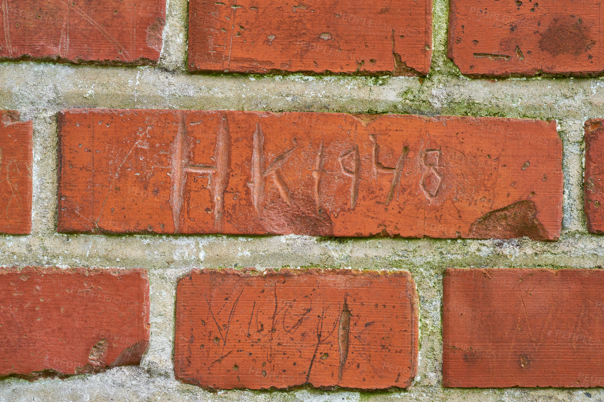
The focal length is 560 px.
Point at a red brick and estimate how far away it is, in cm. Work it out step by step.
Pixel: (308, 174)
Opposite edges: (62, 171), (558, 178)
Size in the image = sqrt((558 - 62)^2 + (178 - 171)^2) = 496 px
True size: about 22.6 cm
Depth = focal length * true size / size in the image = 560 * 22.6 / 496 = 25.5 cm
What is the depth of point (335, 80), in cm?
25.9
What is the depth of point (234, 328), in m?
0.256
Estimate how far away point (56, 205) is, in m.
0.255
